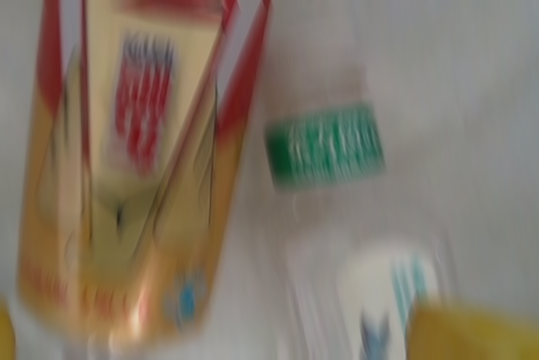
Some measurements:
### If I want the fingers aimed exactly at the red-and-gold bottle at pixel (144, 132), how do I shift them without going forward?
0.017 m left, then 0.026 m up

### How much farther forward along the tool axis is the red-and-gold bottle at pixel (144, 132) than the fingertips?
0.041 m

